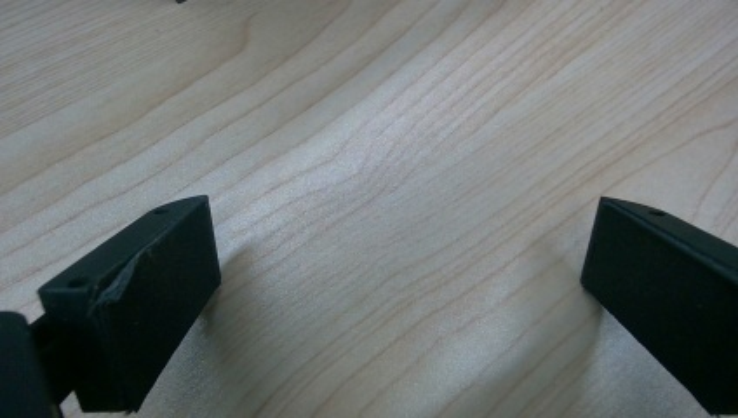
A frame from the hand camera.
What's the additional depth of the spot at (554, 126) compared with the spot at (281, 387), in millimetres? around 33mm
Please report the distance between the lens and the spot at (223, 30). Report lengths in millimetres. around 136mm
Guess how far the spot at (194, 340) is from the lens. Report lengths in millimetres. around 91mm
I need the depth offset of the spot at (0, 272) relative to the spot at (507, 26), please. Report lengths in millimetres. around -41mm
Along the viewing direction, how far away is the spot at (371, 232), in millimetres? around 103mm
